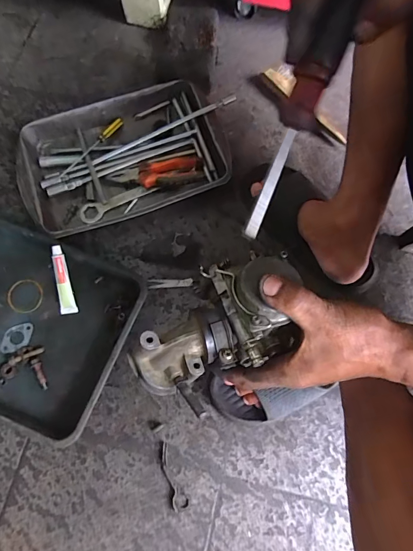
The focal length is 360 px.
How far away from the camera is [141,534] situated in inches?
20.16

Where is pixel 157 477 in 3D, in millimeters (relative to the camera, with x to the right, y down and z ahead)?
(-72, 296, 536)

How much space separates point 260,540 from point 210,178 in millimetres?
573

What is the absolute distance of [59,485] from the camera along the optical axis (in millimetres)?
532

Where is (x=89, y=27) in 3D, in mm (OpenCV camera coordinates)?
(-254, -540, 795)

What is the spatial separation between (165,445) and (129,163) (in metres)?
0.48

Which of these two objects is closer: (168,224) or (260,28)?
(168,224)

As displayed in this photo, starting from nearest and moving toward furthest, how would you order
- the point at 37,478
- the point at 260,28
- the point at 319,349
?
the point at 319,349 → the point at 37,478 → the point at 260,28

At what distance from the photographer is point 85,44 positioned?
798 millimetres

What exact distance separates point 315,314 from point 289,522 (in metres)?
0.41

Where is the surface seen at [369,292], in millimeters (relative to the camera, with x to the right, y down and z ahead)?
(276, 30, 619)

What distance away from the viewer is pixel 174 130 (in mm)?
670

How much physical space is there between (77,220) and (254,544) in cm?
58.2

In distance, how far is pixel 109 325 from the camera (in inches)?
23.83

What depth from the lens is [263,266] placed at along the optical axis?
11.57 inches

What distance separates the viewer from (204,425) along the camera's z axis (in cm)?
55.5

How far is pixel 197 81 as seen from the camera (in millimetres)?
700

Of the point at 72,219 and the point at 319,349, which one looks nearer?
the point at 319,349

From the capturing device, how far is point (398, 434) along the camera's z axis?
1.019 ft

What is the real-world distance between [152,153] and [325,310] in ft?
1.68

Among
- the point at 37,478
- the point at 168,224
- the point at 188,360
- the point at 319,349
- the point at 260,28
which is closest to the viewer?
the point at 319,349

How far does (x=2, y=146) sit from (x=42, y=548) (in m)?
0.69

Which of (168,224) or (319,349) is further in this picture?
(168,224)
